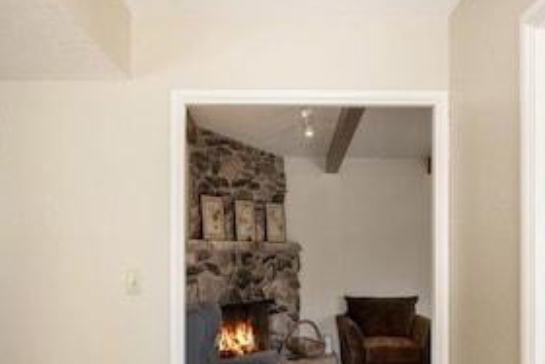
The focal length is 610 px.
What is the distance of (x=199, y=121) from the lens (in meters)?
5.90

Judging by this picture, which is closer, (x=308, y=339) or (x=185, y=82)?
(x=185, y=82)

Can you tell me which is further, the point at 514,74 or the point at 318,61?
the point at 318,61

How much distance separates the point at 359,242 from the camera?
7.10 metres

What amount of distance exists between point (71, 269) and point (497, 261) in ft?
6.26

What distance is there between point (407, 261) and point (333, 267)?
887 mm

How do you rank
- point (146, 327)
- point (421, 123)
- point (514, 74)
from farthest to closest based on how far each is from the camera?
point (421, 123) → point (146, 327) → point (514, 74)

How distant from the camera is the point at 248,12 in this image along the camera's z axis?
2.94 m

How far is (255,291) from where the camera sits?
21.1ft

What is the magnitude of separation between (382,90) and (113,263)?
1.49 metres

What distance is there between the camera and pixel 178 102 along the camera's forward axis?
2.96 meters

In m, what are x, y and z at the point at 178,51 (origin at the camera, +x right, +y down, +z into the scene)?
(-0.43, -0.59, 3.01)

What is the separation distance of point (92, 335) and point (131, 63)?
1.28 metres

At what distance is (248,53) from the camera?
2986 millimetres

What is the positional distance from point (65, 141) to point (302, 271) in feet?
14.4

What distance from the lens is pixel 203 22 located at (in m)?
3.02

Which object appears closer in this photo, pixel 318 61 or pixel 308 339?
pixel 318 61

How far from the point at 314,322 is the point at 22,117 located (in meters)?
4.63

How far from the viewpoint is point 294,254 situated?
6914 millimetres

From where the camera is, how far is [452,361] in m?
2.68

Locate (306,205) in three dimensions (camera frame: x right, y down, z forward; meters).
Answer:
(0.42, 0.29, 7.16)

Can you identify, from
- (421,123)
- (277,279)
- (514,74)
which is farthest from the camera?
(277,279)

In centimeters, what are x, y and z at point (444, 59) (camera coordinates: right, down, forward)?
(82, -57, 292)
